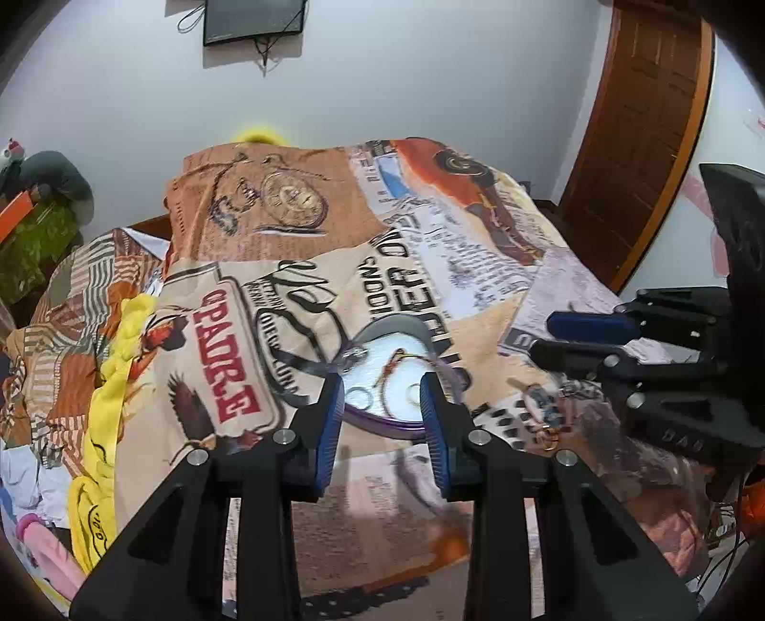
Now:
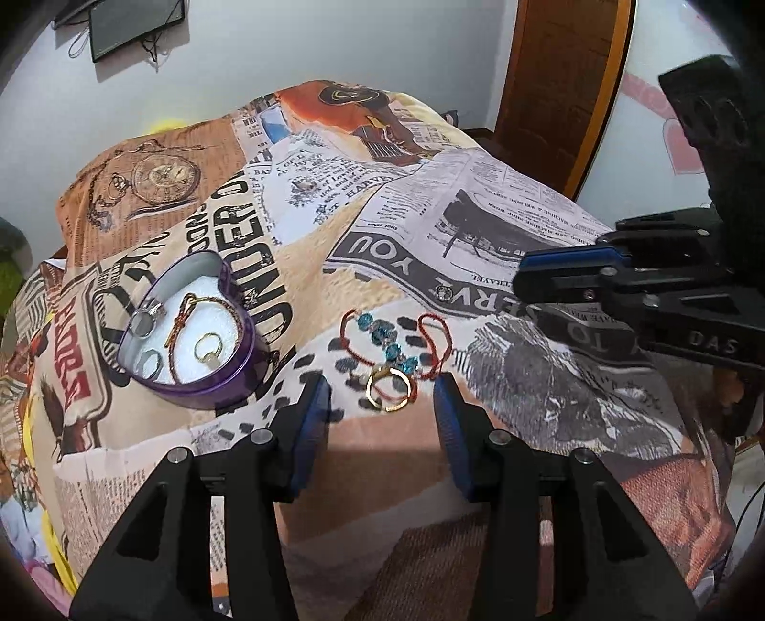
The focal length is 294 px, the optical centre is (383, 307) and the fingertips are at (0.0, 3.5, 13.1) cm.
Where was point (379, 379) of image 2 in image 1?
[541, 429]
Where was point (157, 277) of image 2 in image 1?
[348, 320]
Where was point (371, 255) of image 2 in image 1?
[530, 349]
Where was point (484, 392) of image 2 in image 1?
[587, 441]
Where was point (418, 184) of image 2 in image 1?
[544, 291]
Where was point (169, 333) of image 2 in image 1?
[378, 376]
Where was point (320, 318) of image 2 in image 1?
[504, 387]
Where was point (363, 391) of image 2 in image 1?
[534, 435]
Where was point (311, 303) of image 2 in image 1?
[492, 374]
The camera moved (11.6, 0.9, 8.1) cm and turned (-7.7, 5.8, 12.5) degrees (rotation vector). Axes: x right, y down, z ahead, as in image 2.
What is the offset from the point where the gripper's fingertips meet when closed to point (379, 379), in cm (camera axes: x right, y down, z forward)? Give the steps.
Same point in image 1: (541, 429)
Lens distortion: too large to triangulate
Estimated depth ≈ 12.5 cm
Right of the camera = (x − centre x) × depth / focal length = (379 − 383) × 12.5 / 294 = -0.2 cm
Down from the camera = (y − centre y) × depth / focal length = (379 − 307) × 12.5 / 294 = 3.1 cm
Offset = (right, down, depth) − fingertips = (-0.2, 3.1, 12.5) − (0.0, 3.5, 13.1) = (-0.2, -0.4, -0.6) cm
If I closed now, would that point be between the fingertips? yes
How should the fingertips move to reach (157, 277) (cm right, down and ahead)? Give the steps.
Same point in image 1: (348, 320)
Lens distortion: too large to triangulate
Estimated depth ≈ 18.7 cm
Right of the camera ≈ -18.5 cm
Down from the camera ≈ -2.5 cm
Offset = (right, down, depth) − fingertips = (-18.5, -2.5, 18.7) − (0.0, 3.5, 13.1) = (-18.5, -6.0, 5.6) cm
If I closed now, would that point be between the fingertips? no
